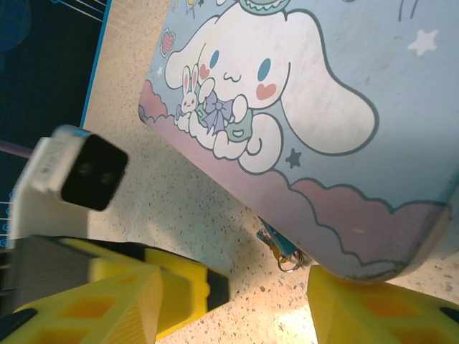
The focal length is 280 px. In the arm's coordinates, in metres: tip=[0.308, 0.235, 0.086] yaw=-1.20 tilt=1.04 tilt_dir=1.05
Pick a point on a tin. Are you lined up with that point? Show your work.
Tin: pixel (323, 86)
Where the gripper would land if lowered straight down: (240, 278)
Gap right in the picture ≈ 0.039 m
Gap up in the picture ≈ 0.053 m
Picture right, in the arm's axes = (cos(yaw), sin(yaw)) = (cos(-1.20), sin(-1.20)) = (0.362, -0.932)
Picture up, in the arm's axes = (-sin(yaw), cos(yaw)) = (0.932, 0.362)
Move = gap right × picture right + gap up × picture up = 0.039 × (0.362, -0.932) + 0.053 × (0.932, 0.362) = (0.064, -0.017) m
New position = tip + move = (0.308, 0.235) + (0.064, -0.017) = (0.372, 0.218) m
Length of the move = √(0.064² + (-0.017)²) = 0.066 m
Lined up (within 0.02 m)? 0.066 ≥ 0.02, so no
